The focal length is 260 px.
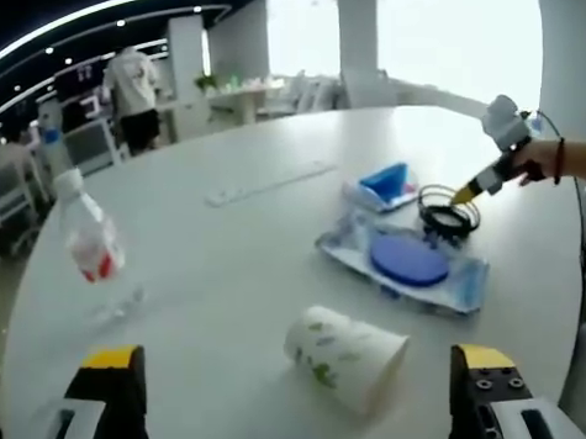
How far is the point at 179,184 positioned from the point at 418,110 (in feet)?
5.063

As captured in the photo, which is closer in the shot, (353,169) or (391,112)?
(353,169)

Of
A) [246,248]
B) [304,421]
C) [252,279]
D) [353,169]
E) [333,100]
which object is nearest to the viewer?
[304,421]

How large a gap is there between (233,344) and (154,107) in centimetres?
264.5

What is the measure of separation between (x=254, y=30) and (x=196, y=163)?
15.612 feet

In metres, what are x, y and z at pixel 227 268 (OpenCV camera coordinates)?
(-0.082, 0.060, 0.315)

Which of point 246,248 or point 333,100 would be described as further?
point 333,100

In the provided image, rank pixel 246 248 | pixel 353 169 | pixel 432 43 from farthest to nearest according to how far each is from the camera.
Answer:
pixel 432 43 > pixel 353 169 > pixel 246 248

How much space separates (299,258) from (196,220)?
19.8cm

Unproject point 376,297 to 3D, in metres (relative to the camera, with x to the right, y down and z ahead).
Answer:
(0.091, 0.083, 0.263)

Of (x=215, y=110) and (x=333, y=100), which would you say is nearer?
(x=333, y=100)

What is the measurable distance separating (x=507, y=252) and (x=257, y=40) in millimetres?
5108

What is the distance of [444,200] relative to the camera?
1.450 ft

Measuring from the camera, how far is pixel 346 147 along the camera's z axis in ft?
2.327

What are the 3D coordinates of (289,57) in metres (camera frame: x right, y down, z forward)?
(-0.063, -2.563, 3.560)

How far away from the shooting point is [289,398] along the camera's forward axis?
0.576ft

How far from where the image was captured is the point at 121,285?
28.9 cm

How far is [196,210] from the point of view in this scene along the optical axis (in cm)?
44.4

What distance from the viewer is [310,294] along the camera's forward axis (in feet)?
0.903

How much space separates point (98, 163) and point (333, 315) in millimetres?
2171

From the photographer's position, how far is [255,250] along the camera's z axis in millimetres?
341

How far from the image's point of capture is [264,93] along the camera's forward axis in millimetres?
3184

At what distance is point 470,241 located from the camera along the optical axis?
335 millimetres
